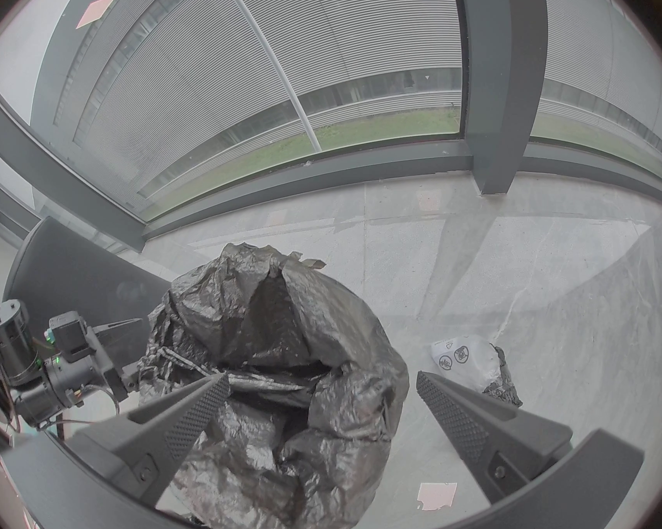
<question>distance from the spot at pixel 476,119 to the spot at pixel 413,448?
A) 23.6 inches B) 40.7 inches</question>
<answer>A)</answer>
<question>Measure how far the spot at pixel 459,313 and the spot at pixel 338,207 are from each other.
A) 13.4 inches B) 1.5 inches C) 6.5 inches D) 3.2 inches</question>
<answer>A)</answer>
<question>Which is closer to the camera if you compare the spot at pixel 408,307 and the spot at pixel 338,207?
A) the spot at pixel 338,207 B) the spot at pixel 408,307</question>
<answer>B)</answer>
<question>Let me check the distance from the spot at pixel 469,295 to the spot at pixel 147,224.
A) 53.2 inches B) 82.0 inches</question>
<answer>A)</answer>
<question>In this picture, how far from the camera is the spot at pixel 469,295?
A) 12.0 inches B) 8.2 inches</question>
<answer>A)</answer>
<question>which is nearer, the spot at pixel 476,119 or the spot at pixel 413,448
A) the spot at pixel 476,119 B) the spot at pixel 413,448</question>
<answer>B)</answer>
